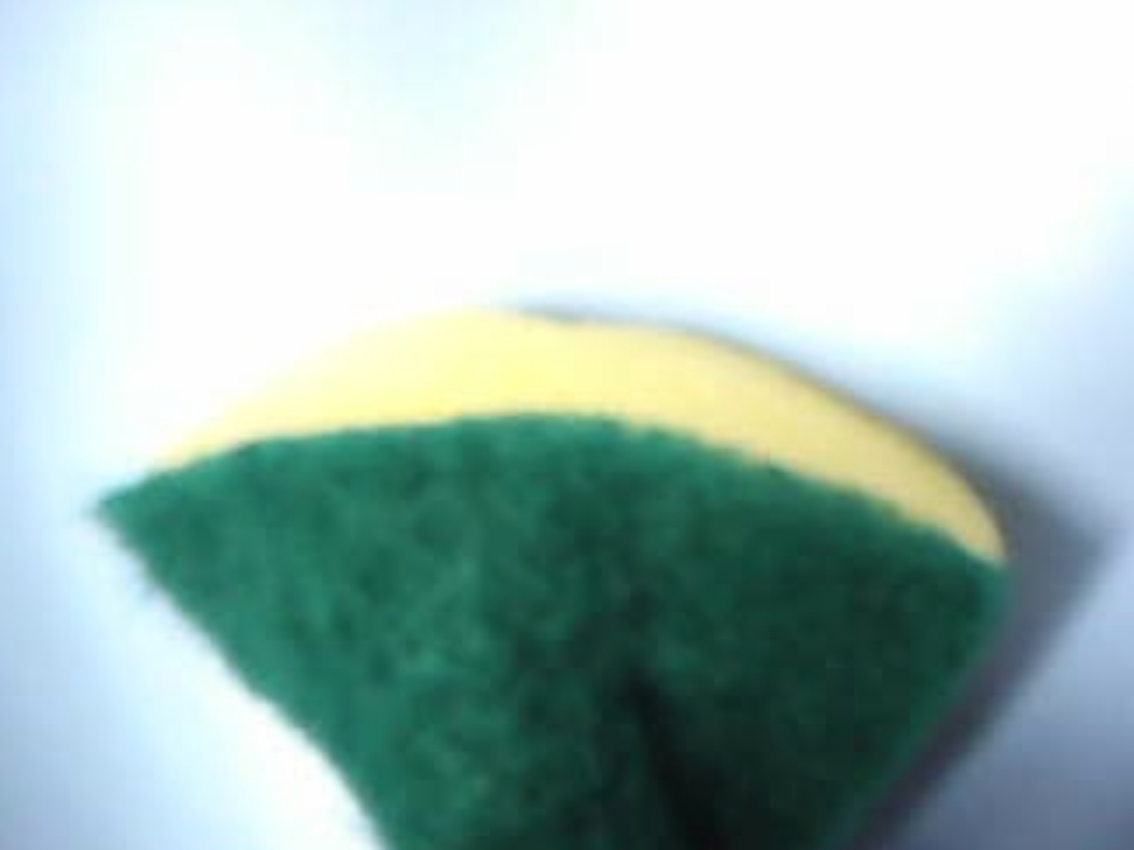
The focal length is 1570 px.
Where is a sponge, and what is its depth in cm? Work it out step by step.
Pixel: (617, 606)
Edges: (350, 785), (841, 401)
Size in the image = sqrt((841 - 350)**2 + (785 - 401)**2) = 623 px
Actual size ~ 4.7 cm
Distance = focal length * actual size / size in the image = 1570 * 4.7 / 623 = 11.8 cm
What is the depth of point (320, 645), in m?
0.110
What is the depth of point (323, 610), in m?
0.110
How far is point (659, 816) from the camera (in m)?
0.112
